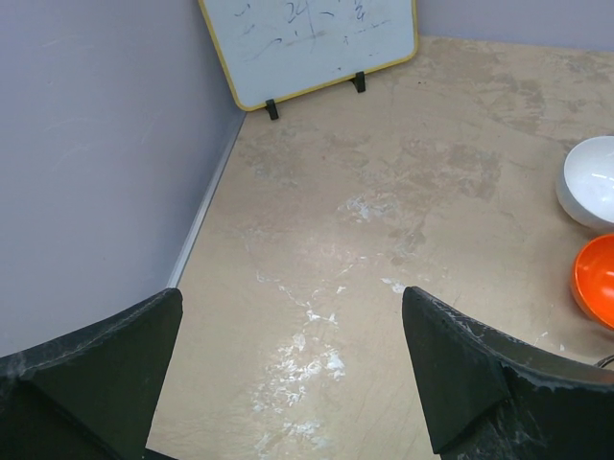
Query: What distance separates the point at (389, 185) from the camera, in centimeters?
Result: 52.7 cm
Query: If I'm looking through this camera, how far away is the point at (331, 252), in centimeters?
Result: 49.9 cm
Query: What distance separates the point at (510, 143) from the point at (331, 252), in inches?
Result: 11.9 in
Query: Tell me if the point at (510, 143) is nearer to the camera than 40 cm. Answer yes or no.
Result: No
